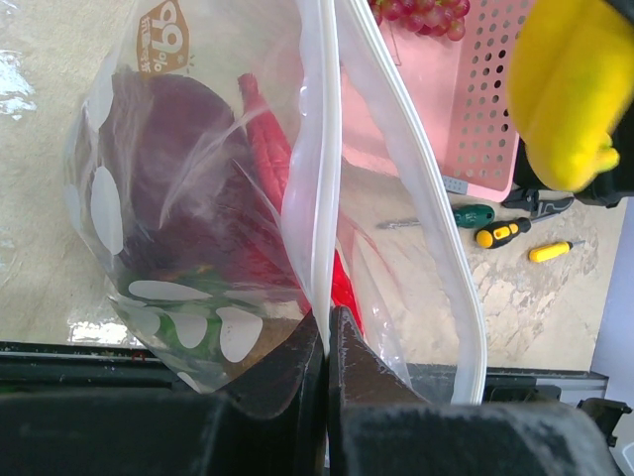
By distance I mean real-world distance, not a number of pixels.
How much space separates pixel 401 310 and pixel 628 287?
591 millimetres

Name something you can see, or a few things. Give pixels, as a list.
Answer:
- bag (107, 208)

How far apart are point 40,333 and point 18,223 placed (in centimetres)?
7.0

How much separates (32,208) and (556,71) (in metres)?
0.301

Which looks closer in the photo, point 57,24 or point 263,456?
point 263,456

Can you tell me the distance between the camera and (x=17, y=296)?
27.3 centimetres

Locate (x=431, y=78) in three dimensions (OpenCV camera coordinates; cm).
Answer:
(11.8, -16.4, 43.2)

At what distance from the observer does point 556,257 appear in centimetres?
61.8

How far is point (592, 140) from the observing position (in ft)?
0.639

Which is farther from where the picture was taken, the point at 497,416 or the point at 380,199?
the point at 380,199

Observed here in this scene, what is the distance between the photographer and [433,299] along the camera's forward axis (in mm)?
475

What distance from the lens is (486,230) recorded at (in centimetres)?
48.6

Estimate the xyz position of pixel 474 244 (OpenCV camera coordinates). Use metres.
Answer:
(0.191, 0.008, 0.504)

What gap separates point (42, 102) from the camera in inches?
10.54

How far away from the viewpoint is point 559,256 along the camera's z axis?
2.043ft

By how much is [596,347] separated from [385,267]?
0.622 m

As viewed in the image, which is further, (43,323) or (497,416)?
(43,323)

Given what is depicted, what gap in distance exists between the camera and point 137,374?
0.311 meters
